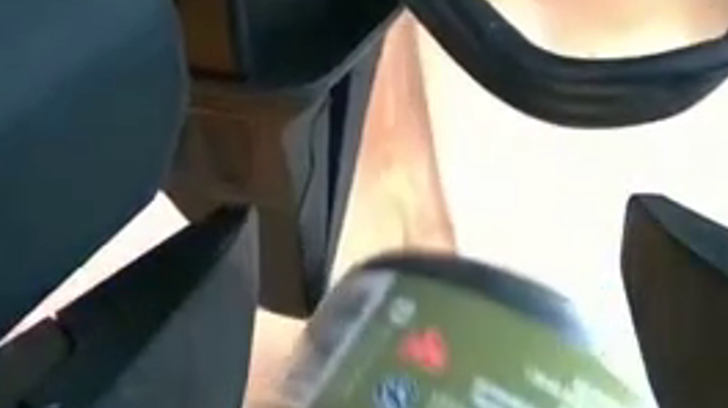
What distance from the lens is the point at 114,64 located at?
0.072 meters

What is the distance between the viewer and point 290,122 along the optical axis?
128mm

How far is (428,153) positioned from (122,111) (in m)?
0.168

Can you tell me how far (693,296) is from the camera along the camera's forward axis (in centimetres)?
8.9

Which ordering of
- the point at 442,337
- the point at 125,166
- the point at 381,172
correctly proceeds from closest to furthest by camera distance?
1. the point at 125,166
2. the point at 442,337
3. the point at 381,172

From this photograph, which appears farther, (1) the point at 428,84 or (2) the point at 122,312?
(1) the point at 428,84

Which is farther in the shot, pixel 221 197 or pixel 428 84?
pixel 428 84

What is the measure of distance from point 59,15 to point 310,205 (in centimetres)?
8.1

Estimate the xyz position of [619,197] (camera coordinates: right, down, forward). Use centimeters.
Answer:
(6.8, -0.2, 24.0)

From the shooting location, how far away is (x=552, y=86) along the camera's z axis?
9.8 cm

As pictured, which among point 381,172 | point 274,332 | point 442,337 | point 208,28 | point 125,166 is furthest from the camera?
point 381,172

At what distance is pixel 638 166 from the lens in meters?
0.245

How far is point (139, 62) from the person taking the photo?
0.074 meters

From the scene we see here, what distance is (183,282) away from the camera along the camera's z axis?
0.082 metres

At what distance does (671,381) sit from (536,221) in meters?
0.139

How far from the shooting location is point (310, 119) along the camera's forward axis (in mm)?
135

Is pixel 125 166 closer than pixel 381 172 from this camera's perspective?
Yes

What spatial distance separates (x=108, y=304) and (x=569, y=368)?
7.3 centimetres

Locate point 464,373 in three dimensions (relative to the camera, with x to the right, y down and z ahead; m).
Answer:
(0.014, 0.023, 0.129)

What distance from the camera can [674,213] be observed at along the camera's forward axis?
100 mm

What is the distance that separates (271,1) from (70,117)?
4.9 centimetres

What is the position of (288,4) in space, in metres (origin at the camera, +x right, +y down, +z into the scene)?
(-0.010, -0.027, 0.117)
